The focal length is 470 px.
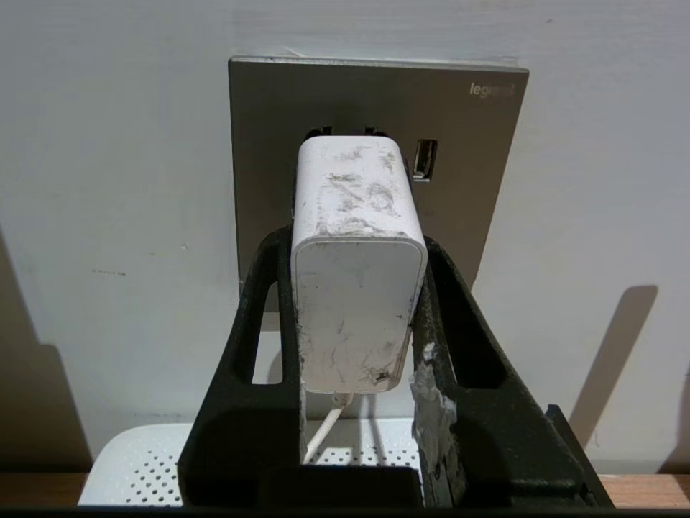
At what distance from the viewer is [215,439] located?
69 mm

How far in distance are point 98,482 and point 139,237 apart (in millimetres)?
100

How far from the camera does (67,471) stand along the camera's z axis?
0.218 metres

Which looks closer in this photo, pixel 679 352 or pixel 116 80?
pixel 116 80

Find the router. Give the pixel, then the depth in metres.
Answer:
(136, 467), 0.183 metres

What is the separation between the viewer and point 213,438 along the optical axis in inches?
2.73

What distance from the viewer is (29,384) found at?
0.190 meters

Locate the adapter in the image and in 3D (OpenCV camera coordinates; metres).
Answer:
(355, 287), at (0.002, 0.006, 0.107)

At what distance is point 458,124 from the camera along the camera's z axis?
147mm

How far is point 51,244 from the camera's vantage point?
161mm

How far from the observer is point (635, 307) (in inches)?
7.73

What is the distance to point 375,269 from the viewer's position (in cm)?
10.4

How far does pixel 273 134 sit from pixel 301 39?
0.093 feet

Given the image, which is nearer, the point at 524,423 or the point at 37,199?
the point at 524,423

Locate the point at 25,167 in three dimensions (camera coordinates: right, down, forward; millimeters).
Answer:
(-106, -30, 147)

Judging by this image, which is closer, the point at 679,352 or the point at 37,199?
the point at 37,199

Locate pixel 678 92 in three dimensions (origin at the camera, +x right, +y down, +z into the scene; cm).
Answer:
(10.4, -5.2, 15.6)

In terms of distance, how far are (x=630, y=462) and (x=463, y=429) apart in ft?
0.729

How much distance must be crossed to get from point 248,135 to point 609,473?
24.4 centimetres

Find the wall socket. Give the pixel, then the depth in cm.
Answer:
(461, 194), 16.0 cm
